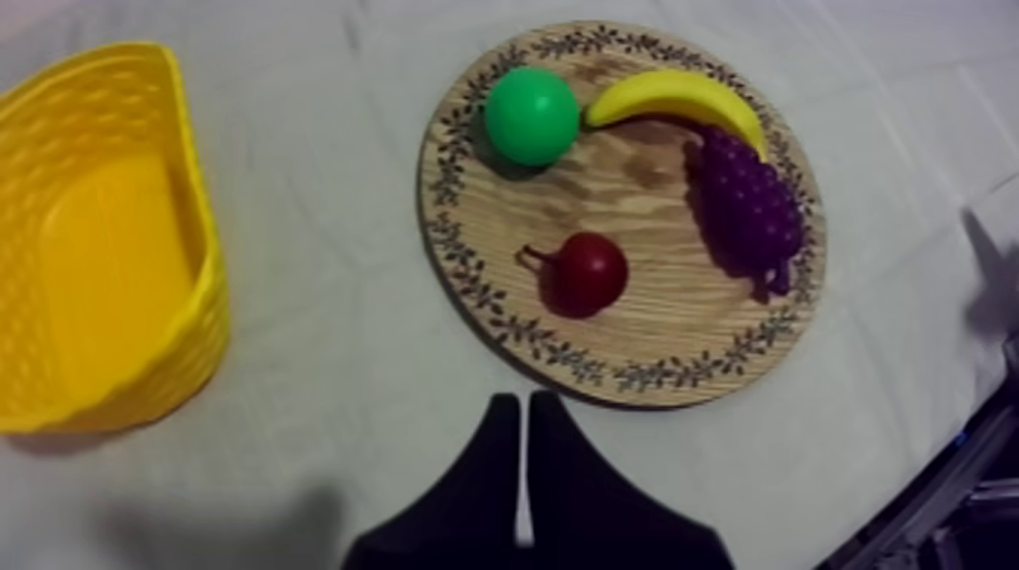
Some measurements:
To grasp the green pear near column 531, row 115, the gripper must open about 2.5 inches.
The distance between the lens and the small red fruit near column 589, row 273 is 14.0 inches.
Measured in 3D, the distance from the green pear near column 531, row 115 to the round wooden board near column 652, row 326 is 6.4 inches.
